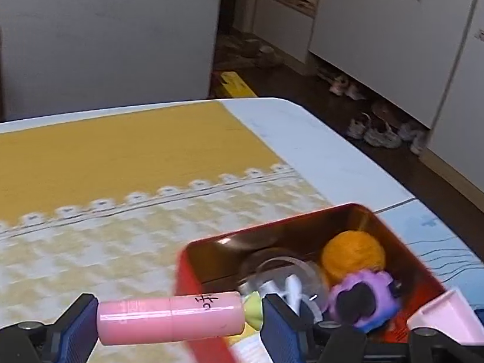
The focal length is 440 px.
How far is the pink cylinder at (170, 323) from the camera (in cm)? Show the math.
Actual size: about 1.4 cm
Opposite edges: (169, 298), (172, 341)
Size in pixels = sqrt((172 - 169)^2 + (341 - 298)^2) = 43 px
Depth = focal length * actual size / size in pixels = 440 * 1.4 / 43 = 14.3 cm
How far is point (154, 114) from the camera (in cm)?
57.4
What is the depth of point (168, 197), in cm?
44.7
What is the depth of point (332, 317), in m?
0.300
